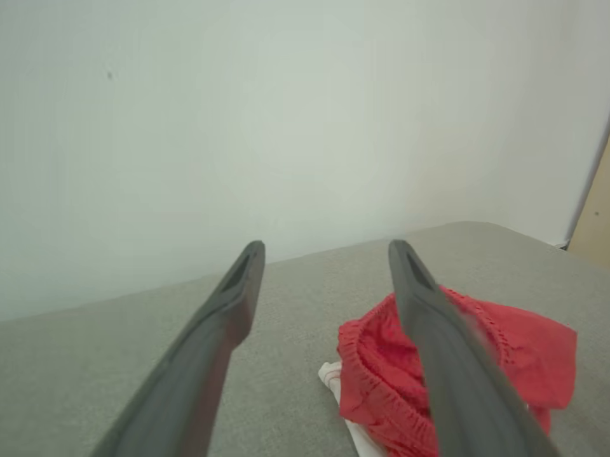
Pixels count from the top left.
<question>Which is closer to the camera if you compare the surface at 108,362 and the surface at 255,28?
A: the surface at 108,362
B: the surface at 255,28</question>
<answer>A</answer>
<question>Depth of the surface at 586,54 from the viewer?
A: 12.4 centimeters
B: 79.0 centimeters
C: 22.9 centimeters
D: 42.6 centimeters</question>
<answer>B</answer>
<question>The surface at 436,240 is less than 94 centimeters from camera, true?
A: Yes
B: No</question>
<answer>A</answer>
